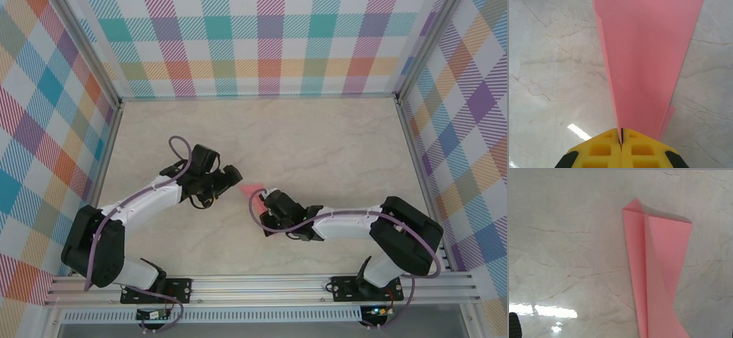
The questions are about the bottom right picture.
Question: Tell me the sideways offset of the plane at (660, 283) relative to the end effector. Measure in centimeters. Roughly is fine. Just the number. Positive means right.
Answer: 3

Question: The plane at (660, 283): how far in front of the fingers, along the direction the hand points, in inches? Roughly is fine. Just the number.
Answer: 4

